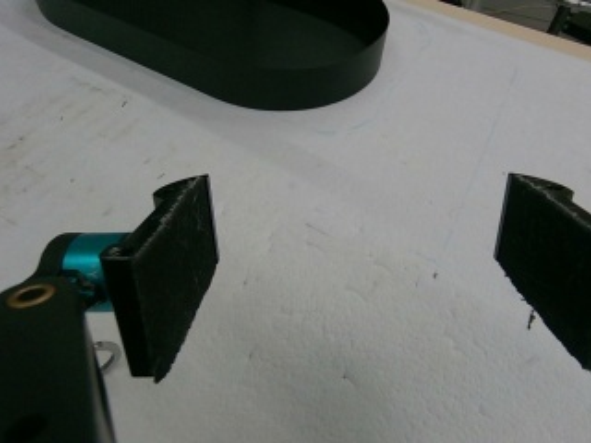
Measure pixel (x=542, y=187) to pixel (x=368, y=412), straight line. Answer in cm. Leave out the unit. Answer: 10.1
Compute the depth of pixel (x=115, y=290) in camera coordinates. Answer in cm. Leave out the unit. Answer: 7.4
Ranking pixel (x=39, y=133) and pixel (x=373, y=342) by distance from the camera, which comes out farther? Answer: pixel (x=39, y=133)
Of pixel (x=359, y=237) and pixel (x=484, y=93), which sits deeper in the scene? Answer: pixel (x=484, y=93)
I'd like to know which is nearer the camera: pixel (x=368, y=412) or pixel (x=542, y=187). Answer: pixel (x=542, y=187)
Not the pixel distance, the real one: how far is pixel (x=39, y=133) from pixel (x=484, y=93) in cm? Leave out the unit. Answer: 28.4
